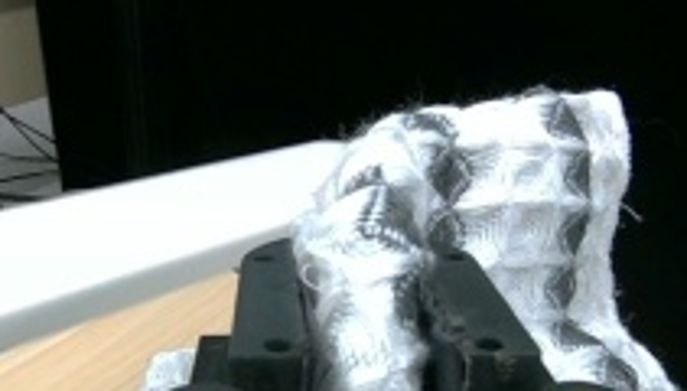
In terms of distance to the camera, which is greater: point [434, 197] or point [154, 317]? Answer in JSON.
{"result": "point [154, 317]"}

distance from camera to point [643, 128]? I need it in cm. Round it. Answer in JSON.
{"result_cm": 99}

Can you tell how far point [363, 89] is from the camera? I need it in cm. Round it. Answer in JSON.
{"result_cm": 123}

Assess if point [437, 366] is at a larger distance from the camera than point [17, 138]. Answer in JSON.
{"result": false}

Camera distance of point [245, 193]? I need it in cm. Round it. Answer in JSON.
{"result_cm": 17}

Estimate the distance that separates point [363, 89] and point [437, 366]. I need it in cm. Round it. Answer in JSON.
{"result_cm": 116}

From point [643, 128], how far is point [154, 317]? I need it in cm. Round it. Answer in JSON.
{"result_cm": 72}

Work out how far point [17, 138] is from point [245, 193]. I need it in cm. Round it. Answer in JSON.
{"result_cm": 222}

